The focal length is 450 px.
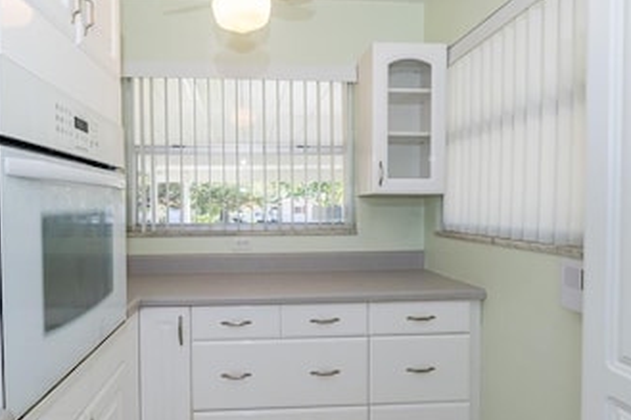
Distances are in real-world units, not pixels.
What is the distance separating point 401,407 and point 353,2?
2.17 meters

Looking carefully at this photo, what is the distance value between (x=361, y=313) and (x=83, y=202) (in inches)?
49.1

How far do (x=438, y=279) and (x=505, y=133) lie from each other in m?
0.85

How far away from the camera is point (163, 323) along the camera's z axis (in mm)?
1831

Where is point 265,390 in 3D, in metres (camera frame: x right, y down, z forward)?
(-0.23, 0.78, 1.90)

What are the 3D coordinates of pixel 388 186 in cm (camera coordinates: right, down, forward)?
(35, -12, 232)

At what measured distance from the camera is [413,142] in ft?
8.06

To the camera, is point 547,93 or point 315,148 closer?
point 547,93

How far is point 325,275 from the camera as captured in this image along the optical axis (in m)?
2.51

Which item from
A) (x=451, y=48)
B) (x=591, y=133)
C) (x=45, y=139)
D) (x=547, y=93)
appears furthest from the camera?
(x=451, y=48)

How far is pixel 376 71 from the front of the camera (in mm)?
2310

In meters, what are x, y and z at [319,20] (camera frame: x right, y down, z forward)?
(0.00, -1.10, 2.61)

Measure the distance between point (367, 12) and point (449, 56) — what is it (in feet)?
2.11

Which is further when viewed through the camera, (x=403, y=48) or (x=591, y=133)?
(x=403, y=48)

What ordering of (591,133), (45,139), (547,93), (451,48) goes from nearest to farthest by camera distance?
(45,139)
(591,133)
(547,93)
(451,48)

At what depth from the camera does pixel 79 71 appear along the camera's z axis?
1.14 metres

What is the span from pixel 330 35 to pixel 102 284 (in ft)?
6.41

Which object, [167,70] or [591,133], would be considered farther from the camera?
[167,70]

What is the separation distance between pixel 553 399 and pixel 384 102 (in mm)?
1468

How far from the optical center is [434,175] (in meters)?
2.34

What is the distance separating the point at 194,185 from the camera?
8.28ft

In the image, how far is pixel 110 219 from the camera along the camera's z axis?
4.62ft

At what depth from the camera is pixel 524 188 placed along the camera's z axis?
5.68 ft
